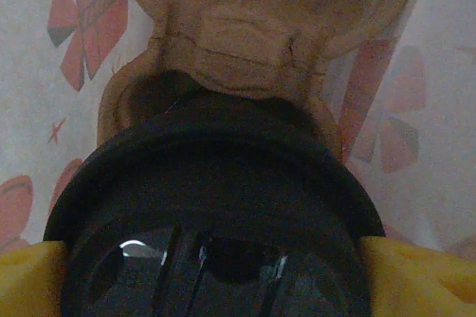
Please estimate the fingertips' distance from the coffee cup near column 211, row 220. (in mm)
Around 27 millimeters to the coffee cup near column 211, row 220.

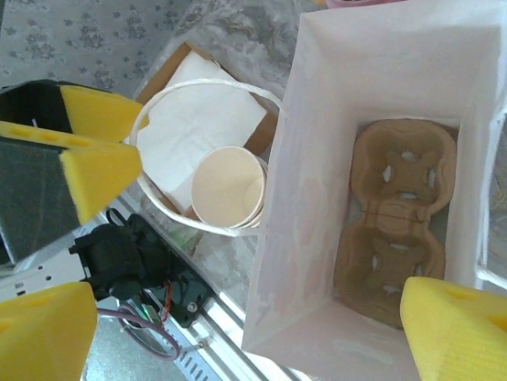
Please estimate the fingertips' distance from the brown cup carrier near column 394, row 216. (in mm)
Around 327 millimeters to the brown cup carrier near column 394, row 216.

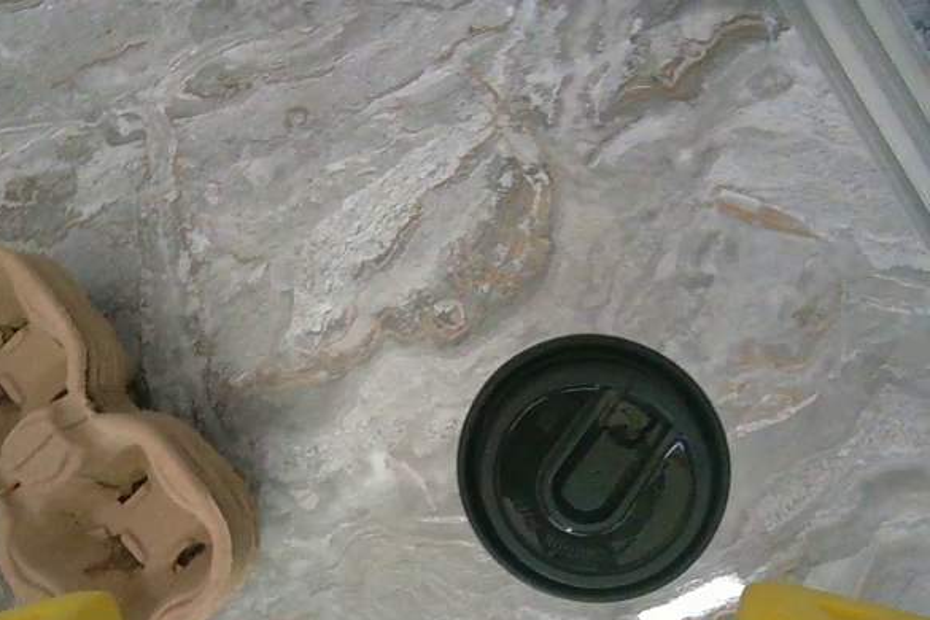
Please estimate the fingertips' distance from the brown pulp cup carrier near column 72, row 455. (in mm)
Around 254 millimeters to the brown pulp cup carrier near column 72, row 455.

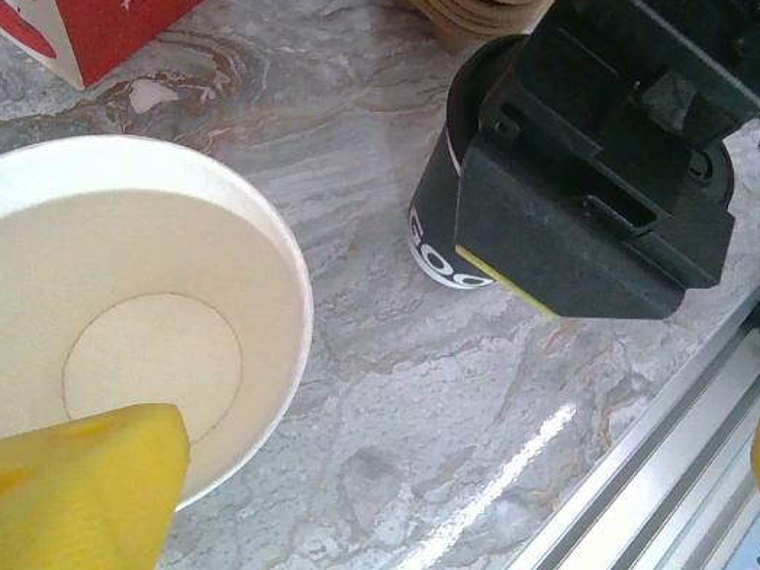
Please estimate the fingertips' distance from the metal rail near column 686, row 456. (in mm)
Around 286 millimeters to the metal rail near column 686, row 456.

